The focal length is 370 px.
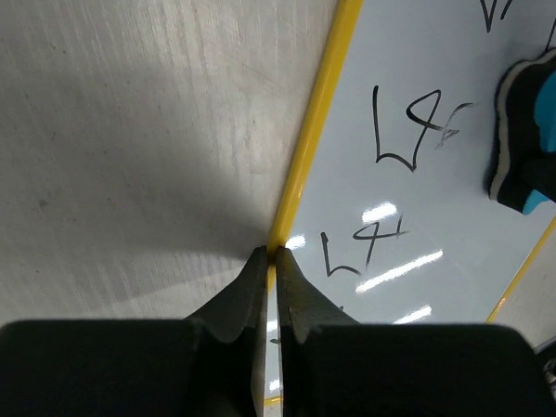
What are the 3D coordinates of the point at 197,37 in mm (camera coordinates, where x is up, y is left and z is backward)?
(47, 22, -100)

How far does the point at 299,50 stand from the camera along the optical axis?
112 millimetres

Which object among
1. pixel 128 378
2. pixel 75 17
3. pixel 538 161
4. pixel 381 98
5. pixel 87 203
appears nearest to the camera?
pixel 128 378

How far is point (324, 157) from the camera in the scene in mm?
135

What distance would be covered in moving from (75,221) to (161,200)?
0.088 feet

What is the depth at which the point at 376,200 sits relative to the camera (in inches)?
6.20

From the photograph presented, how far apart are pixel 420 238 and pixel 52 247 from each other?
15.9 centimetres

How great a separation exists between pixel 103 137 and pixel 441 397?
104mm

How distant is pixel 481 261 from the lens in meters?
0.223

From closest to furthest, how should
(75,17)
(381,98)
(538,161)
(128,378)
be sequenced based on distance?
(128,378) < (75,17) < (381,98) < (538,161)

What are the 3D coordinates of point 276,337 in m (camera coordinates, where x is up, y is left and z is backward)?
(-0.065, 0.001, -0.183)

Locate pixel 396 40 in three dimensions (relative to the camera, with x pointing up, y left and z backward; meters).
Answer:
(0.056, -0.040, -0.122)

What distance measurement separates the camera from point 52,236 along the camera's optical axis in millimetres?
111

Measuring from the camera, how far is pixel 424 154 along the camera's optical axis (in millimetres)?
154

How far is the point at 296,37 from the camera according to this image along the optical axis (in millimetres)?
109

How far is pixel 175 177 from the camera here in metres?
0.118

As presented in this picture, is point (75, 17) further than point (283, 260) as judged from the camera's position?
No

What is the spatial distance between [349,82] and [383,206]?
2.40 inches

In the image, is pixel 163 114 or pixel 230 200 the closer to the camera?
pixel 163 114

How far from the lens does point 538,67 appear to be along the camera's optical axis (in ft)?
0.470

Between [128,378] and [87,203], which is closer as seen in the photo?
[128,378]

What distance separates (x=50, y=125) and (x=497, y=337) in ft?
0.355
